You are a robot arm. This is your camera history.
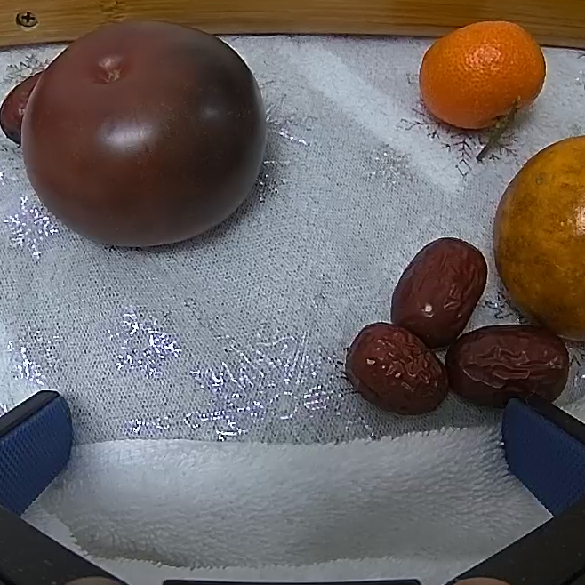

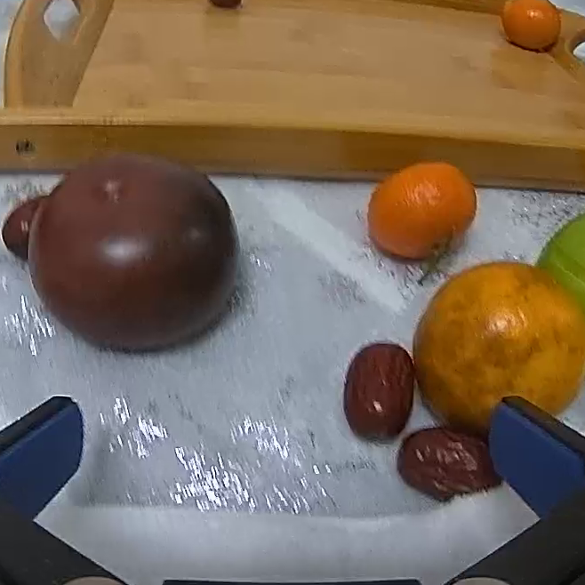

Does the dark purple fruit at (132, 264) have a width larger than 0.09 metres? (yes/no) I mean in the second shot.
No
